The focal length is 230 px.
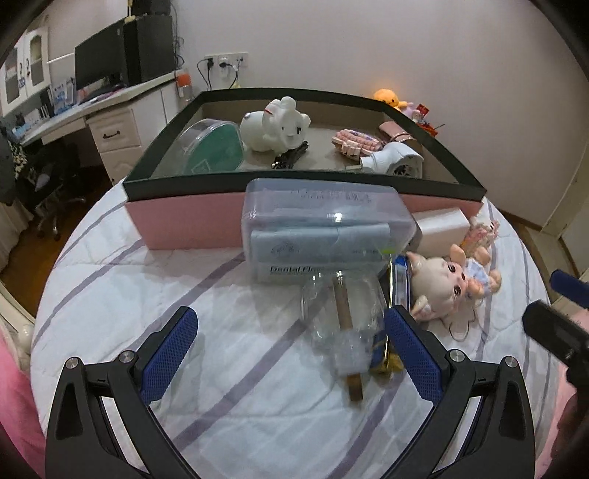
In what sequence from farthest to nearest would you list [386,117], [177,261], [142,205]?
[386,117]
[177,261]
[142,205]

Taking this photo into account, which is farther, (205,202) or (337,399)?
(205,202)

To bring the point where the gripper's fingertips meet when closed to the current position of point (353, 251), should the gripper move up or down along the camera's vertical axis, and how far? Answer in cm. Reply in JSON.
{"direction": "up", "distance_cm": 3.0}

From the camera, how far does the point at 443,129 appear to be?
1.07 meters

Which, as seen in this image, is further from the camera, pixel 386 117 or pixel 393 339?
pixel 386 117

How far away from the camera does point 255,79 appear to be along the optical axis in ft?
3.26

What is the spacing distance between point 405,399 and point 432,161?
9.15 inches

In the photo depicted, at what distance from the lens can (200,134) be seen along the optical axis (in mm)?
157

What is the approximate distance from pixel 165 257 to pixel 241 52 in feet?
4.13

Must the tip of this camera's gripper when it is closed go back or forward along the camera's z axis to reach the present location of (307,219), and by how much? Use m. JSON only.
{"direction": "back", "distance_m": 0.029}

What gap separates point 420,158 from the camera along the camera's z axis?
0.16 meters

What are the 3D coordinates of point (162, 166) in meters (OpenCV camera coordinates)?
(-0.100, -0.060, 0.153)

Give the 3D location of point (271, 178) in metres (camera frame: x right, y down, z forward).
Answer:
(-0.010, -0.034, 0.118)

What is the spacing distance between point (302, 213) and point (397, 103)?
3.846 feet

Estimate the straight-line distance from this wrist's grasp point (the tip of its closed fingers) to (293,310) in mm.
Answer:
6

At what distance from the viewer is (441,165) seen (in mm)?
192

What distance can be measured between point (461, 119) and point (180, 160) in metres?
1.62

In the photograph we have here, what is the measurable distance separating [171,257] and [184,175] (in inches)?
2.42

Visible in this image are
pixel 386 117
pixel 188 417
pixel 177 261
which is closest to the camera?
pixel 188 417

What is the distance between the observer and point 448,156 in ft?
0.59

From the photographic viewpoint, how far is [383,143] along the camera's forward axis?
24.1 cm

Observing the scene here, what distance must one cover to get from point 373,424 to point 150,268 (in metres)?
0.17

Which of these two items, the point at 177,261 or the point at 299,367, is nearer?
the point at 299,367

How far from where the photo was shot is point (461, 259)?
0.410 feet

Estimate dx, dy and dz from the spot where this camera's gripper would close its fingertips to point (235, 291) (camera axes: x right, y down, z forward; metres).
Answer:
(-0.032, -0.005, 0.001)

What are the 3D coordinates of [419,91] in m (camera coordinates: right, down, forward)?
(0.750, -0.868, 0.926)

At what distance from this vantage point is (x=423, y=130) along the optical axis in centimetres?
21.4
